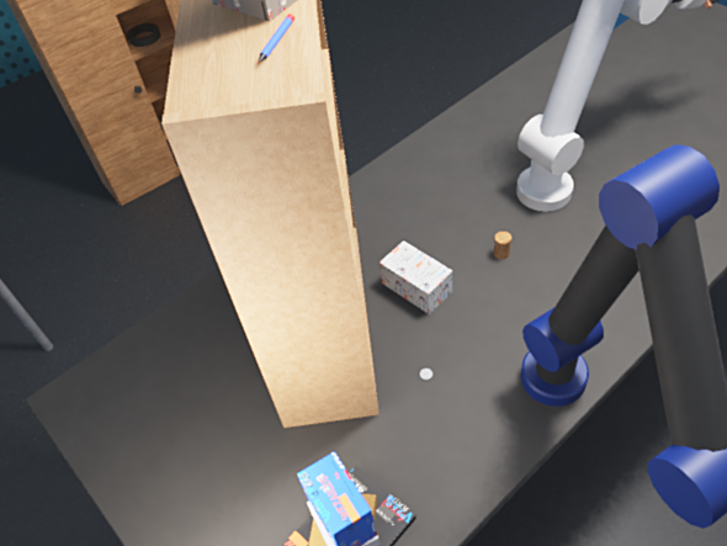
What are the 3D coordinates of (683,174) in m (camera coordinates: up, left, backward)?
(0.107, -0.348, -0.754)

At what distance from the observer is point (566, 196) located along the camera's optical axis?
58.35 inches

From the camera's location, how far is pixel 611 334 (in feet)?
4.225

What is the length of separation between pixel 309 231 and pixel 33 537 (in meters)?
1.524

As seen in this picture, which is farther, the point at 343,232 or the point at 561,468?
the point at 561,468

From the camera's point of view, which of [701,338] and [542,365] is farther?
[542,365]

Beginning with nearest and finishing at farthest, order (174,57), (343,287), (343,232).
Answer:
(174,57) → (343,232) → (343,287)

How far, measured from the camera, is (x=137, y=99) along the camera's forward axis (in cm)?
247.6

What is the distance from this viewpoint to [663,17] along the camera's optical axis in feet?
6.308

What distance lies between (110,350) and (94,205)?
59.38 inches

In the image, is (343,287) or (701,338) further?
(343,287)

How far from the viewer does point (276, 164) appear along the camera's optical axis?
2.544 ft

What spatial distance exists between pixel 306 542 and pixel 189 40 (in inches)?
29.46

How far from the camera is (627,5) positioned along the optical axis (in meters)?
1.348

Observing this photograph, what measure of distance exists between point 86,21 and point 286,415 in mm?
1627

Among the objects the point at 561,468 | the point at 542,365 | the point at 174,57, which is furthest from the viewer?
the point at 561,468

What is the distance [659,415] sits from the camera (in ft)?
6.330

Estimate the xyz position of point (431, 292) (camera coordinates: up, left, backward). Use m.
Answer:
(-0.037, -0.129, -1.317)

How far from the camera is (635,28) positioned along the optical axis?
1.902 metres

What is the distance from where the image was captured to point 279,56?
0.780 meters

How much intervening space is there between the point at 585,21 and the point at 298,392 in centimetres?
82.6

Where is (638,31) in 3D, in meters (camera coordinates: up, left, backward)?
(0.658, -0.750, -1.893)

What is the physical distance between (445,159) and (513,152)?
0.160 metres
